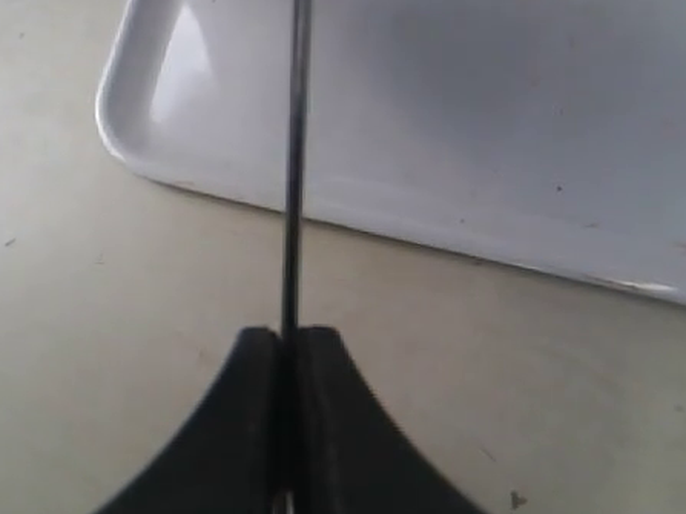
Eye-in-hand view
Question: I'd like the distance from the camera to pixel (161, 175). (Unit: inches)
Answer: 10.9 in

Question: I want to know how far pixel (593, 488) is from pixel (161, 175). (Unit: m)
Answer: 0.176 m

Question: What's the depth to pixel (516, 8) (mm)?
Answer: 268 mm

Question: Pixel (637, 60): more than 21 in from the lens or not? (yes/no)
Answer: no

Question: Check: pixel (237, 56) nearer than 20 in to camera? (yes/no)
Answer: yes

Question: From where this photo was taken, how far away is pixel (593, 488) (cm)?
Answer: 24.2 cm

